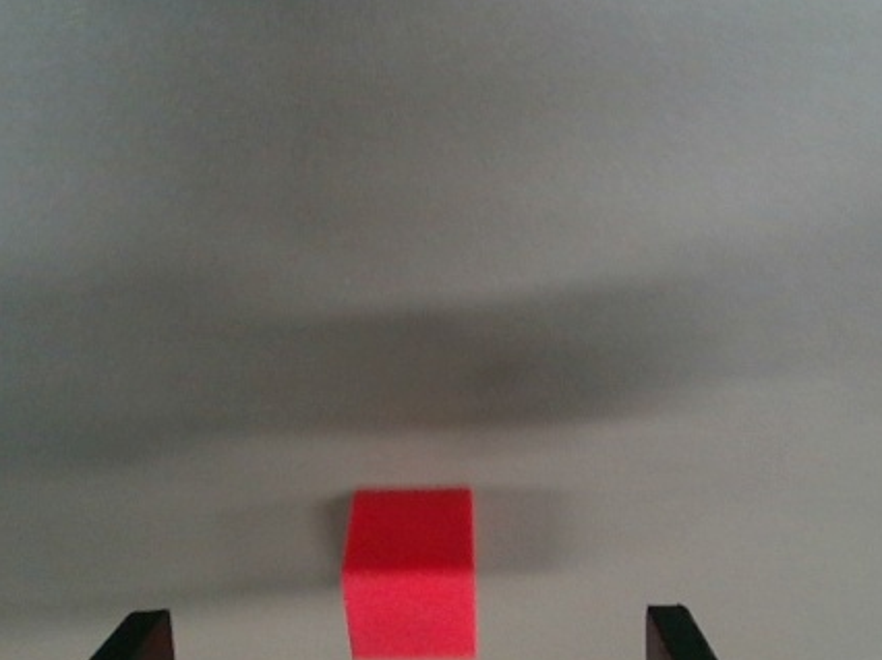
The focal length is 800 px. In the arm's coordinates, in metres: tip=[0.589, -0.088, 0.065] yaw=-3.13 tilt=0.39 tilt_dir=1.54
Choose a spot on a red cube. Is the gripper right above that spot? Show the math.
Red cube: pixel (406, 574)
Where the gripper would land: (426, 420)
Offset right in the image ~ -0.004 m
Offset up in the image ~ -0.027 m
Image right, in the arm's axes = (cos(yaw), sin(yaw)) = (cos(-3.13), sin(-3.13)) = (-1.000, -0.012)
Image up, in the arm's axes = (-sin(yaw), cos(yaw)) = (0.012, -1.000)
Move = offset right * image right + offset up * image up = -0.004 * (-1.000, -0.012) + (-0.027) * (0.012, -1.000) = (0.004, 0.027) m
Target = tip + move = (0.589, -0.088) + (0.004, 0.027) = (0.593, -0.061) m
Distance to move = sqrt(0.004**2 + 0.027**2) = 0.027 m
Lined up (within 0.02 m)? 0.027 >= 0.02, so no
